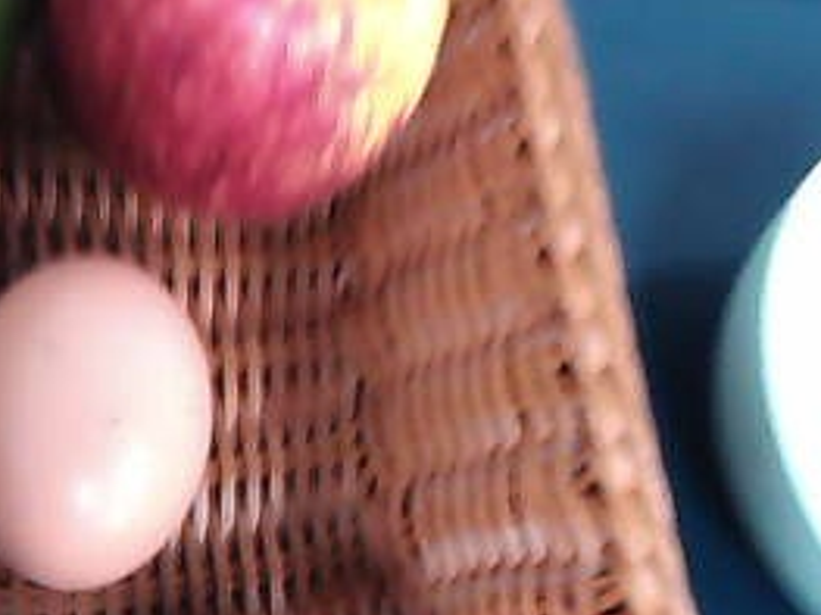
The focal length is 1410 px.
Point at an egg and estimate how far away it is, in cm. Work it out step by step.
Location: (85, 394)
Opposite edges: (81, 257), (81, 588)
Apparent span = 588 - 257 = 331 px
Actual span ≈ 5.7 cm
Distance = focal length · actual span / apparent span = 1410 · 5.7 / 331 = 24.3 cm
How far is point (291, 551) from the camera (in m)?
0.282
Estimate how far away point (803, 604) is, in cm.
30.3
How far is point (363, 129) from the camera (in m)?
0.254
